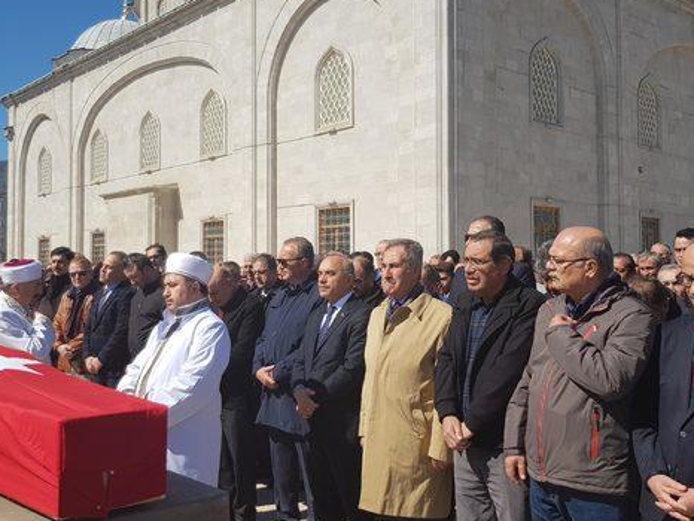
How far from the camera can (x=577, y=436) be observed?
2969 millimetres

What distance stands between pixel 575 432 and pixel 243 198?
581 inches

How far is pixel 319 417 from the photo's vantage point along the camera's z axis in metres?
4.41

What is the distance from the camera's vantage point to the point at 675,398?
2.77 m

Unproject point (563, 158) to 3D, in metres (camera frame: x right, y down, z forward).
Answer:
(4.67, -2.21, 15.40)

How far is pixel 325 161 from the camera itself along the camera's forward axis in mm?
15429

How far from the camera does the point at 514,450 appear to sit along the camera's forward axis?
3.24m

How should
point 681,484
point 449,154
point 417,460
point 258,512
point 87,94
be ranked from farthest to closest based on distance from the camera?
point 87,94, point 449,154, point 258,512, point 417,460, point 681,484

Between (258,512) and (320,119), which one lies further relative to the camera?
(320,119)

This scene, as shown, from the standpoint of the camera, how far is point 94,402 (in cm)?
228

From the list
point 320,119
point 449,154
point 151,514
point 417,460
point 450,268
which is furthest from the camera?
point 320,119

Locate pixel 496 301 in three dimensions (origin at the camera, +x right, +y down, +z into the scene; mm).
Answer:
(764, 209, 3648)

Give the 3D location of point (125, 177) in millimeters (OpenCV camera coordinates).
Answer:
(-7068, -2639, 21897)

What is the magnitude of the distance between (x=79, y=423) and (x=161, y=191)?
60.4 ft

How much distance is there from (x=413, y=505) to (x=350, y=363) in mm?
920

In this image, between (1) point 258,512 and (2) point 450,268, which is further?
(2) point 450,268

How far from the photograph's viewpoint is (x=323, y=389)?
14.1 feet

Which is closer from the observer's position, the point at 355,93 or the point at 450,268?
the point at 450,268

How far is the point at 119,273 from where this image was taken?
653 centimetres

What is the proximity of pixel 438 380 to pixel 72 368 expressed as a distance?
14.5 feet

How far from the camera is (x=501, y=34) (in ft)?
46.2

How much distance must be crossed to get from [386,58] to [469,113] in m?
2.16

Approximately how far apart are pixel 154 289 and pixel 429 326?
3.09 meters
